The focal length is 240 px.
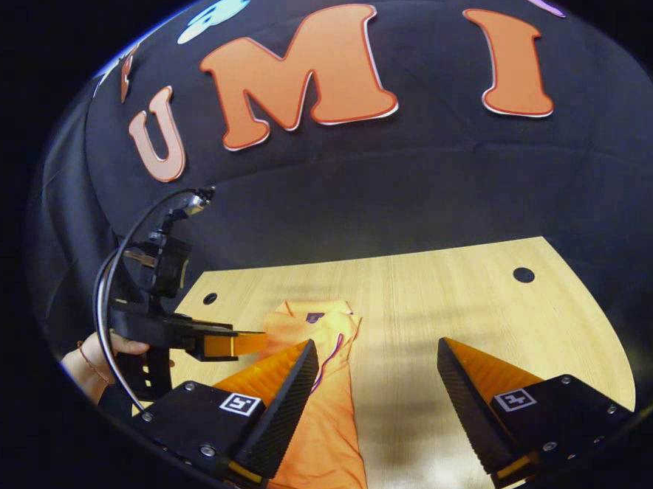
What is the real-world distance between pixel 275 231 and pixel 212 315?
311mm

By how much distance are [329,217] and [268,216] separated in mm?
148

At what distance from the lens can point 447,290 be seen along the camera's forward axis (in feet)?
1.384

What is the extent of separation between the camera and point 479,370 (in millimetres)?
83

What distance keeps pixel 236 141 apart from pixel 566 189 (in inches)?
28.24

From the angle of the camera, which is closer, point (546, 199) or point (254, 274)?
point (546, 199)

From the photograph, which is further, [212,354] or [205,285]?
[205,285]

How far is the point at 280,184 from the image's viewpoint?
47.6 cm

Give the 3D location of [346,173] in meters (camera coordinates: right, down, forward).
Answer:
(0.035, -0.152, 0.428)

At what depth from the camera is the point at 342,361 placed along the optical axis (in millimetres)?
355

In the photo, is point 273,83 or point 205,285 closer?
point 273,83

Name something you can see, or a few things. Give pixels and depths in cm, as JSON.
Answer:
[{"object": "shirt", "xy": [329, 409], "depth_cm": 27.8}, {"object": "table", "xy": [473, 300], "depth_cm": 37.5}]

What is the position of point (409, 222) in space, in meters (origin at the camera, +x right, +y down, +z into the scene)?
(0.178, -0.055, 0.486)

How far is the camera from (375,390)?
29.2cm

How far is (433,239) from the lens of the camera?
50.8 centimetres

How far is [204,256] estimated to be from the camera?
0.741m

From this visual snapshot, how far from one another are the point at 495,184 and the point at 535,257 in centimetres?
23.3

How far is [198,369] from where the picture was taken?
0.407 meters
